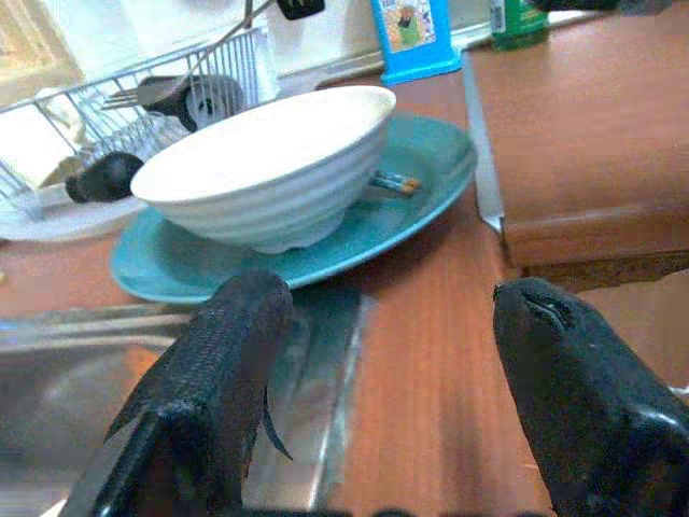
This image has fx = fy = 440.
the plate @ (408, 206) or point (467, 405) nearer to camera
Tell me briefly.

It looks like point (467, 405) is nearer.

Which is the closer of the two, point (666, 170) or point (379, 431)? Tell me briefly.

Going with point (379, 431).

How much distance lies between the plate @ (408, 206) and point (601, 466), point to point, in meters? Tell me briefly.

I'd say 0.220m.

Relative to the camera, is point (483, 95) nearer than point (92, 287)?

no

distance from camera to point (601, 466), in meters? Tell me briefly.

Roughly 0.061m.

